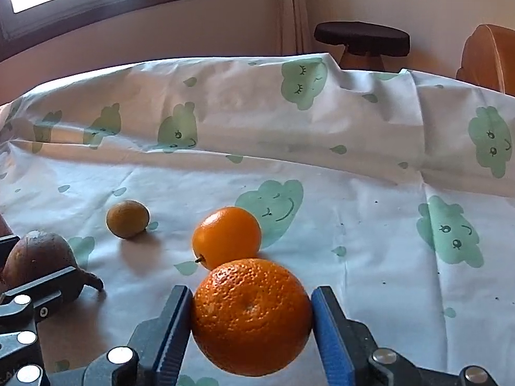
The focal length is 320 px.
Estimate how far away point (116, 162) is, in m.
0.280
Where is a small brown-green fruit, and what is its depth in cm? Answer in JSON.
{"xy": [127, 218], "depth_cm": 19.9}
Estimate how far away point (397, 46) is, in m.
1.541
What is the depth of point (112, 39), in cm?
112.9
